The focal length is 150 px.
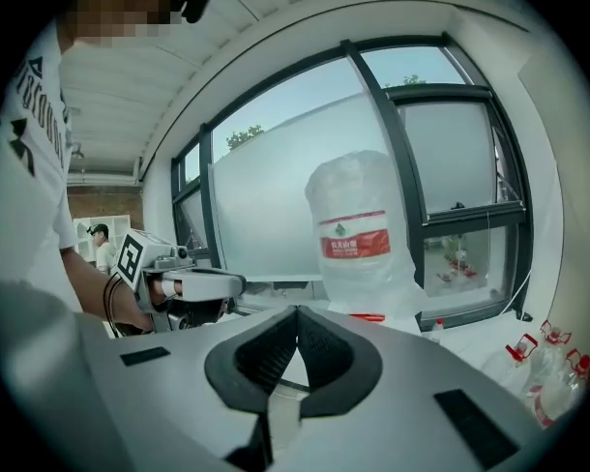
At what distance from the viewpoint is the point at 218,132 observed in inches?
54.30

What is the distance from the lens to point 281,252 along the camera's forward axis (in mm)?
1149

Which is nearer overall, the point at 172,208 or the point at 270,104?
the point at 270,104

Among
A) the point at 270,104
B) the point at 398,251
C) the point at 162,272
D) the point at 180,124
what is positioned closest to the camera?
the point at 162,272

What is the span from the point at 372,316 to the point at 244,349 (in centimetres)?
40.8

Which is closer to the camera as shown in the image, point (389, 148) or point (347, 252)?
point (347, 252)

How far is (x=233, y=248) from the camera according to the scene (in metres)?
1.394

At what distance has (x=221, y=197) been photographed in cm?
139.5

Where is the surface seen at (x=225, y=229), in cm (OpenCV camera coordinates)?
(-70.8, -6.3, 141.3)

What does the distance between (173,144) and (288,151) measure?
73.65 inches

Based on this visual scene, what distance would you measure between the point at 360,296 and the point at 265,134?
1.323m

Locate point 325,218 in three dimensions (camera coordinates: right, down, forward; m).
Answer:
(0.080, -0.047, 0.374)

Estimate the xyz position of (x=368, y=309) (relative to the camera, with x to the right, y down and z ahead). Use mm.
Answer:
(191, 195, 336)

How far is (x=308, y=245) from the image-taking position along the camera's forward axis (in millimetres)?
1043

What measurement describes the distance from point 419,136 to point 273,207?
1.110 m

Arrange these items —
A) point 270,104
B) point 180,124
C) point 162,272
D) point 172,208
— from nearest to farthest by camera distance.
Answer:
point 162,272 < point 270,104 < point 180,124 < point 172,208

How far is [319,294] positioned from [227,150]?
5.457 feet

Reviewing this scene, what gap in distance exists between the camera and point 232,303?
58.87 inches

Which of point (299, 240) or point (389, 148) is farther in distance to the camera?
point (299, 240)

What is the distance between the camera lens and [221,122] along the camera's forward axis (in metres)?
1.340

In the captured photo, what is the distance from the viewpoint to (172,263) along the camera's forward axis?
7.10 inches

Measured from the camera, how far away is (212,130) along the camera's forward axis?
141.4 centimetres

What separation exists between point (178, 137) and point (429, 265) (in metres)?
2.892
